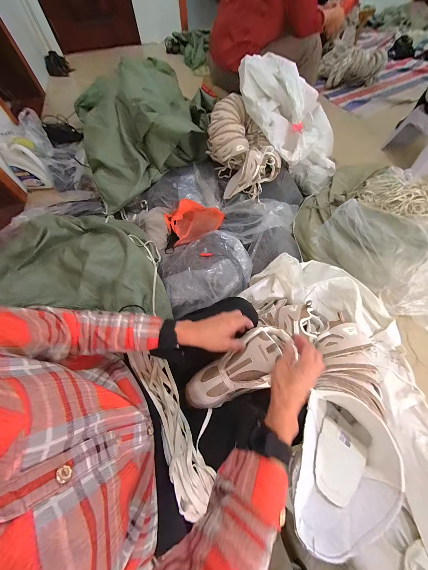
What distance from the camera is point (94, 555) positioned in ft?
0.476

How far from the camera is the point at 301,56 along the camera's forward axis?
3.490 ft

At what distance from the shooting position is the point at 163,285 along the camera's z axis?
0.706m

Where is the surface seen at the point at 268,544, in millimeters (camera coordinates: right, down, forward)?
(57, 274, 210)

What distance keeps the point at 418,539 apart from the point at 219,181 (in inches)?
53.43

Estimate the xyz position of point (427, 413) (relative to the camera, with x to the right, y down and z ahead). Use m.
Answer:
(0.712, 0.431, 0.663)

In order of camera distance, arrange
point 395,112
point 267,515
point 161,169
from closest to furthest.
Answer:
point 267,515
point 161,169
point 395,112

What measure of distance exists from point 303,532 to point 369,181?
4.069 feet

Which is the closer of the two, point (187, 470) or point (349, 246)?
point (187, 470)

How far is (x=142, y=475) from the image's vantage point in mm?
278

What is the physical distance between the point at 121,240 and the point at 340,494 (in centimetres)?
90.1

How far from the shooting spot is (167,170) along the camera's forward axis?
1.032 metres

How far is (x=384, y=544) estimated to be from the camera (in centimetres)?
50.7

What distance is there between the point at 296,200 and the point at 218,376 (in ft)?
3.261

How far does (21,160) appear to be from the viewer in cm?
110.5

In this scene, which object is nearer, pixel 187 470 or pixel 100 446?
pixel 100 446

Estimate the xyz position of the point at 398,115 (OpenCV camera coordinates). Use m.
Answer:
(1.467, -1.347, 1.577)

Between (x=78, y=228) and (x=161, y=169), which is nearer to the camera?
(x=78, y=228)

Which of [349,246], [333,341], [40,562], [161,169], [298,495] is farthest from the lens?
[161,169]

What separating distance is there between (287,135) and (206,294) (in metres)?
0.809

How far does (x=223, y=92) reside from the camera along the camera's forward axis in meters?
1.230

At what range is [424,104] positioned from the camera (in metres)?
1.198

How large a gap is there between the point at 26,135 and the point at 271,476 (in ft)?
6.111
